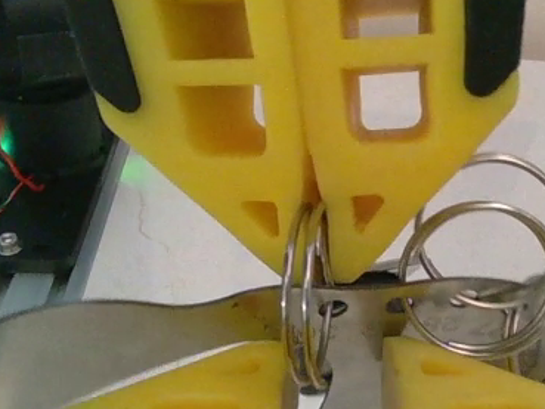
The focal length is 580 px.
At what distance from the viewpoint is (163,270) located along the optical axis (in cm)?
35.0

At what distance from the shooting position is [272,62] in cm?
6.7

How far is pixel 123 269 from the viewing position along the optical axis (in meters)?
0.350

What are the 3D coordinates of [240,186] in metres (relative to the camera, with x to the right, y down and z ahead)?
(-0.004, -0.002, 0.078)

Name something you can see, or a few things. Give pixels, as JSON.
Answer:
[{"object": "flat metal key", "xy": [195, 321]}, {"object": "small silvery split ring", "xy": [306, 310]}]

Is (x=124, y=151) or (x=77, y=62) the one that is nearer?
(x=77, y=62)

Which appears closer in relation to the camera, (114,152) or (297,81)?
(297,81)

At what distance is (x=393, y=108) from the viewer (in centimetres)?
51.8

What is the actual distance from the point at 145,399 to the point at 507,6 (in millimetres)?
63

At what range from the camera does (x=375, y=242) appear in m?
0.080

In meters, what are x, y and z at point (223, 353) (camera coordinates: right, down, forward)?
(-0.007, 0.021, 0.086)

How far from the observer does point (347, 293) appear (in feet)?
0.290

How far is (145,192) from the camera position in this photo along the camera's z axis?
1.326 feet

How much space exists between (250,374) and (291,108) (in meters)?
0.036

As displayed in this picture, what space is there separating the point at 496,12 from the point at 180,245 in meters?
0.320

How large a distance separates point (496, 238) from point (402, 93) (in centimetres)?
20.0

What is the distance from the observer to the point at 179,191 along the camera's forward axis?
0.406m

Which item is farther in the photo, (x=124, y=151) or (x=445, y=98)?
(x=124, y=151)
